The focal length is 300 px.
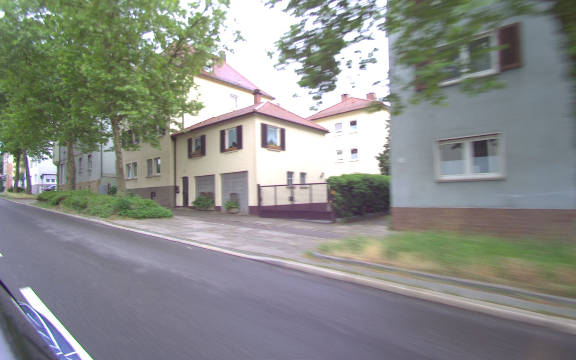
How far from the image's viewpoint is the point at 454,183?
384 inches

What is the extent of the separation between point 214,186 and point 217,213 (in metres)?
1.93

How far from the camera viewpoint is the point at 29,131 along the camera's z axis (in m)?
20.9

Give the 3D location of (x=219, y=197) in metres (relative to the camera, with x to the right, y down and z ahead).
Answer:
(-4.01, 1.14, 18.65)

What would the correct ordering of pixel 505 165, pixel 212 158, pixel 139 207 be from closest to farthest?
pixel 505 165 < pixel 139 207 < pixel 212 158

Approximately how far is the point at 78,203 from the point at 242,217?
323 inches

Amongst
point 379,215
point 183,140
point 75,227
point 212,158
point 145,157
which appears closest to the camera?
point 75,227

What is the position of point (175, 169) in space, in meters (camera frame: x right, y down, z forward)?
(-7.94, -0.67, 22.05)

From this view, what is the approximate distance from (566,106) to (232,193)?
14.8 m

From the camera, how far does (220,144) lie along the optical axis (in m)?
18.5

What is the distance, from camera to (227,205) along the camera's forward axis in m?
17.8

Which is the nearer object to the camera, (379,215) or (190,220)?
(190,220)

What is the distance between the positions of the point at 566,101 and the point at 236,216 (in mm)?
13940

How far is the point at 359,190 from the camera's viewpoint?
14.0 m

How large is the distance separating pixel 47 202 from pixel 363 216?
2047 centimetres

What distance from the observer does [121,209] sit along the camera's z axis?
1258cm

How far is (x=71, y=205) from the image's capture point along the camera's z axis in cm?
1567

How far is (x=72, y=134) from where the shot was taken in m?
20.7

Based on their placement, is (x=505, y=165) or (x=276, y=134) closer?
(x=505, y=165)

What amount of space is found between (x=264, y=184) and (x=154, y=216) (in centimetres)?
596

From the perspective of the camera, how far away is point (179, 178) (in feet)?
71.5

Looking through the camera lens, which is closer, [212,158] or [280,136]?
[280,136]

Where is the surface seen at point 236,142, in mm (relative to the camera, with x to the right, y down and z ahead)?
(-2839, -2091, 17927)
